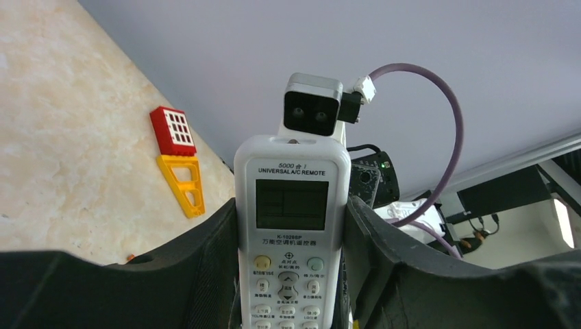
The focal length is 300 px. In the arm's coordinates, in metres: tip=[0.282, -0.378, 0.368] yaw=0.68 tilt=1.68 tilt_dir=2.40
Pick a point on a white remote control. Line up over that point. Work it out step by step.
White remote control: pixel (291, 171)
Spot straight below the gripper: below the image
Error right in the image ≈ -0.024 m
Error up in the image ≈ -0.009 m (as if seen from straight overhead; perspective puts the point's pixel above the landing spot)
Image right, in the arm's axes = (cos(yaw), sin(yaw)) = (cos(0.68), sin(0.68)) = (0.778, 0.629)
Image up, in the arm's axes = (-sin(yaw), cos(yaw)) = (-0.629, 0.778)
Move = error right × image right + error up × image up = -0.024 × (0.778, 0.629) + (-0.009) × (-0.629, 0.778) = (-0.013, -0.022) m
Target = tip + move = (0.282, -0.378) + (-0.013, -0.022) = (0.269, -0.400) m
Length of the move = √((-0.013)² + (-0.022)²) = 0.026 m
Lined up already (within 0.02 m)? 0.026 ≥ 0.02, so no
